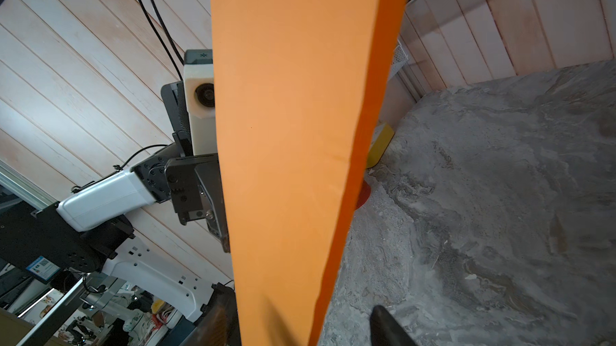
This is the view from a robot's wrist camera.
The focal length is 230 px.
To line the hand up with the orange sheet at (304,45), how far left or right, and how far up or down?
0.001 m right / 0.092 m up.

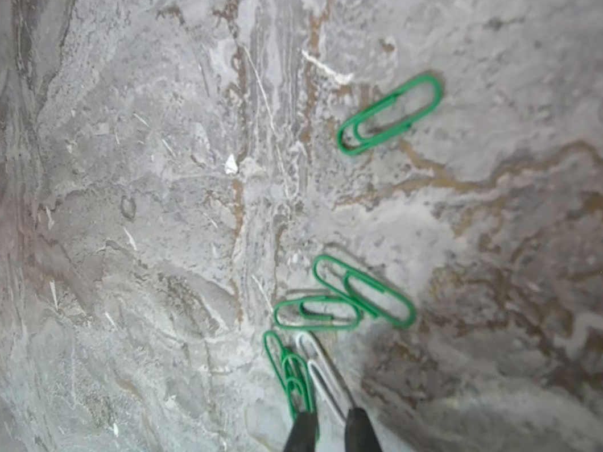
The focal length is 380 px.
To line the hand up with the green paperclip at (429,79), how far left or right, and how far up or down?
0.019 m right / 0.076 m up.

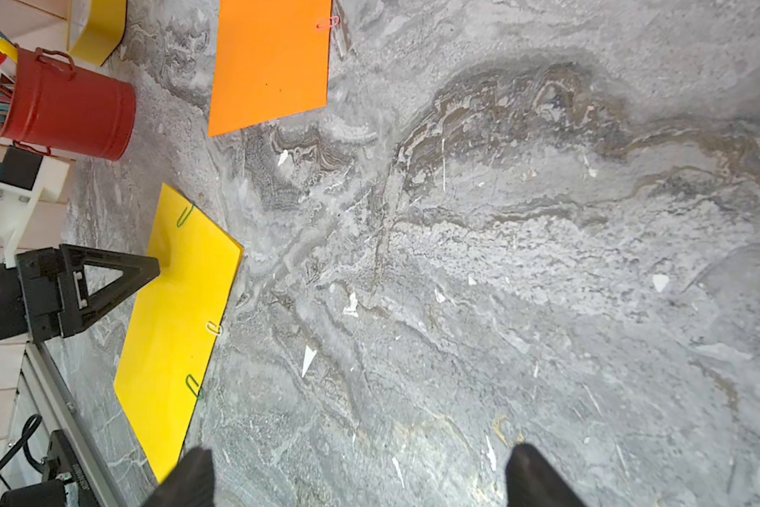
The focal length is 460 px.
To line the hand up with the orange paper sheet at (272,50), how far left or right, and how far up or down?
0.074 m left / 0.030 m up.

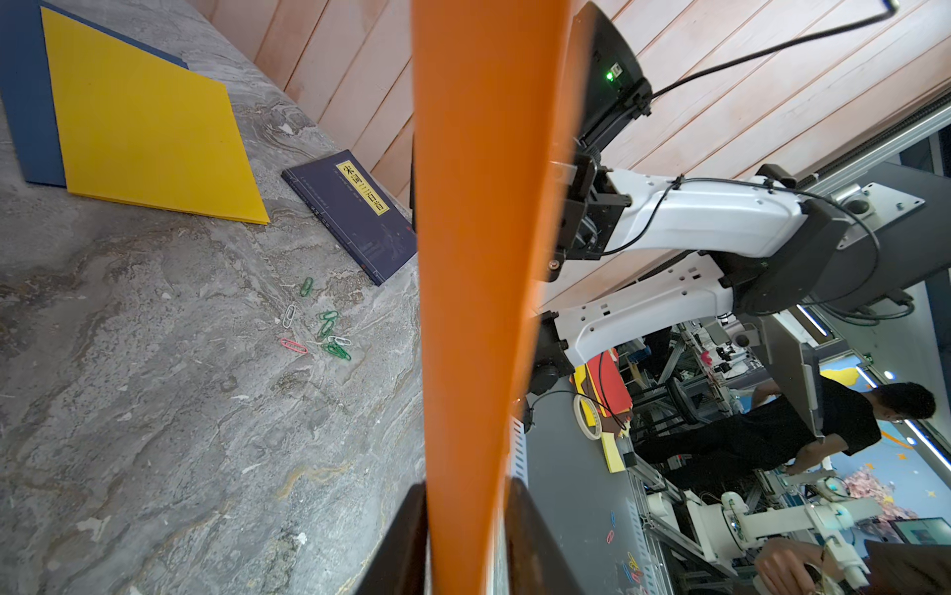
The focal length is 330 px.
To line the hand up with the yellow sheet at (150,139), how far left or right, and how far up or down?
0.309 m left / 0.076 m up.

